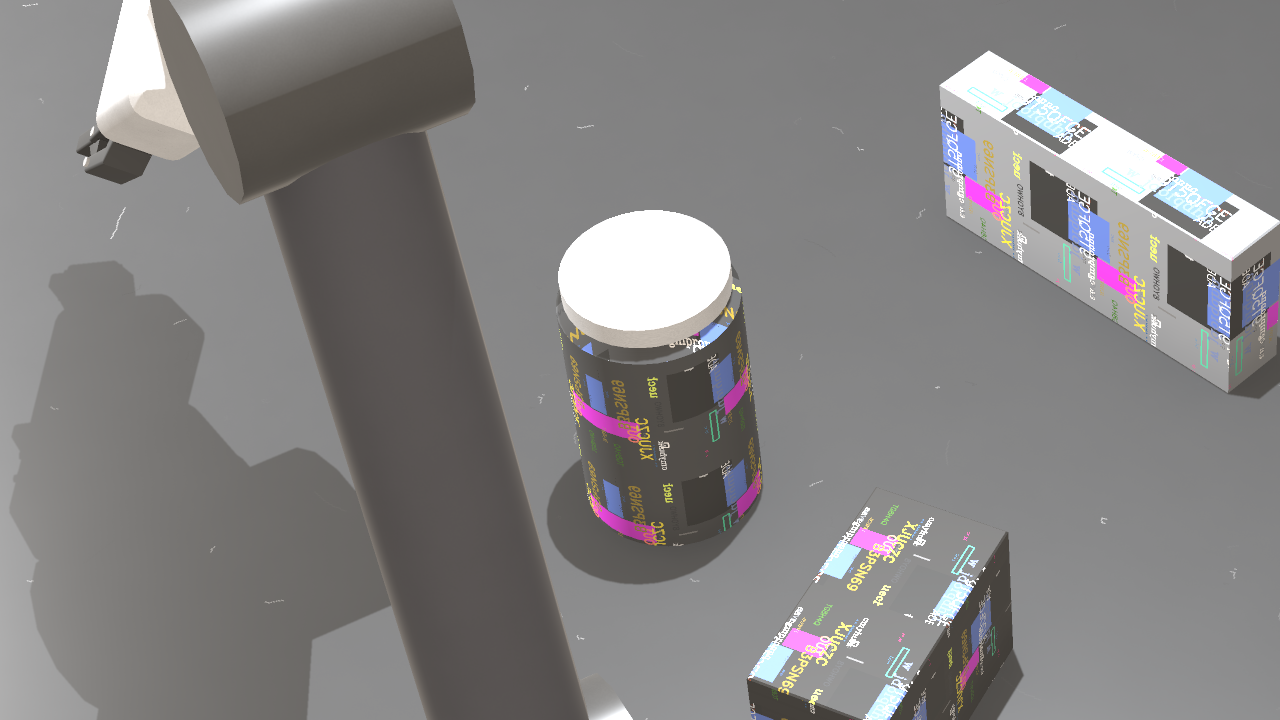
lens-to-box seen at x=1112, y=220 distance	5ft
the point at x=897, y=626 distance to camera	5ft
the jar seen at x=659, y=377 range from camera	5ft
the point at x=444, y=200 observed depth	4ft
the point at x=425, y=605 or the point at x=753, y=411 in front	the point at x=425, y=605
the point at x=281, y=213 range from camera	4ft
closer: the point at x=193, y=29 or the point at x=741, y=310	the point at x=193, y=29
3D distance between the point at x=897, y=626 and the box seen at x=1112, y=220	1ft
